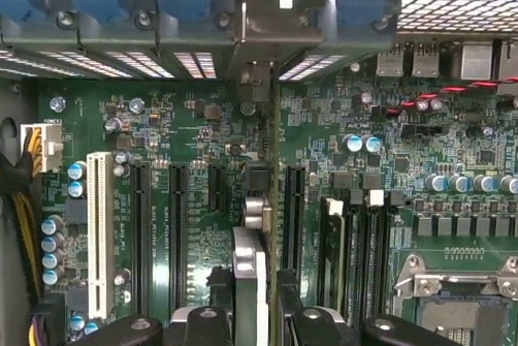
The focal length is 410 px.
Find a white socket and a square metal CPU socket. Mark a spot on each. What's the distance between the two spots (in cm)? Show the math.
White socket: at (101, 238), depth ≈ 21.0 cm
Square metal CPU socket: at (466, 292), depth ≈ 22.2 cm
Gap in the image plane ≈ 20.0 cm
Depth gap = 22.2 - 21.0 = 1.2 cm
Distance = sqrt(gap in the image plane^2 + depth gap^2) = sqrt(20.0^2 + 1.2^2) = 20.0 cm
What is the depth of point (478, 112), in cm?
21.7
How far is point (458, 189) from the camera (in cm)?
21.3
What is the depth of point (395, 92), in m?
0.21
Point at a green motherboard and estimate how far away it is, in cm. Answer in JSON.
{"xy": [200, 155], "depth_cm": 21.7}
